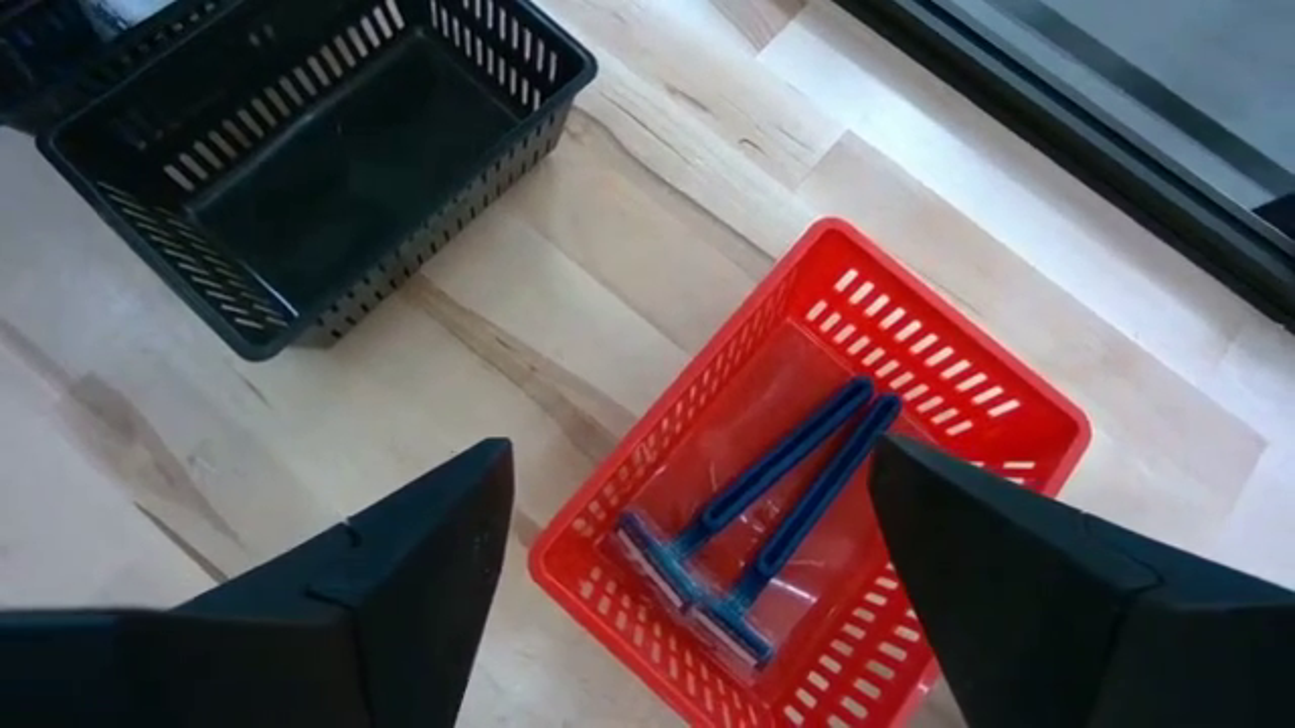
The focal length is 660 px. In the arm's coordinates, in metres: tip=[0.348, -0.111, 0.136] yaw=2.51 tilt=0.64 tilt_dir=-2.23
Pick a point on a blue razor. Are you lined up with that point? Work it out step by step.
Blue razor: at (658, 555)
Spot straight below the gripper: (666, 516)
Error right in the picture ≈ -0.004 m
Error up in the picture ≈ -0.014 m
Picture right, in the arm's axes = (cos(yaw), sin(yaw)) = (cos(2.51), sin(2.51)) = (-0.807, 0.590)
Picture up, in the arm's axes = (-sin(yaw), cos(yaw)) = (-0.590, -0.807)
Move = error right · picture right + error up · picture up = -0.004 · (-0.807, 0.590) + (-0.014) · (-0.590, -0.807) = (0.011, 0.009) m
Goal = tip + move = (0.348, -0.111) + (0.011, 0.009) = (0.359, -0.102) m
Distance to move = √(0.011² + 0.009²) = 0.014 m
Lined up (within 0.02 m)? 0.014 < 0.02, so yes
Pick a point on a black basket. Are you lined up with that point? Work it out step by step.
Black basket: at (298, 152)
Spot straight below the gripper: (666, 516)
Error right in the picture ≈ -0.152 m
Error up in the picture ≈ 0.147 m
Picture right, in the arm's axes = (cos(yaw), sin(yaw)) = (cos(2.51), sin(2.51)) = (-0.807, 0.590)
Picture up, in the arm's axes = (-sin(yaw), cos(yaw)) = (-0.590, -0.807)
Move = error right · picture right + error up · picture up = -0.152 · (-0.807, 0.590) + 0.147 · (-0.590, -0.807) = (0.036, -0.208) m
Goal = tip + move = (0.348, -0.111) + (0.036, -0.208) = (0.384, -0.319) m
Distance to move = √(0.036² + (-0.208)²) = 0.211 m
Lined up (within 0.02 m)? 0.211 ≥ 0.02, so no
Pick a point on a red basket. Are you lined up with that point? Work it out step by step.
Red basket: at (838, 320)
Spot straight below the gripper: (666, 516)
Error right in the picture ≈ 0.066 m
Error up in the picture ≈ 0.073 m
Picture right, in the arm's axes = (cos(yaw), sin(yaw)) = (cos(2.51), sin(2.51)) = (-0.807, 0.590)
Picture up, in the arm's axes = (-sin(yaw), cos(yaw)) = (-0.590, -0.807)
Move = error right · picture right + error up · picture up = 0.066 · (-0.807, 0.590) + 0.073 · (-0.590, -0.807) = (-0.096, -0.020) m
Goal = tip + move = (0.348, -0.111) + (-0.096, -0.020) = (0.252, -0.131) m
Distance to move = √((-0.096)² + (-0.020)²) = 0.098 m
Lined up (within 0.02 m)? 0.098 ≥ 0.02, so no
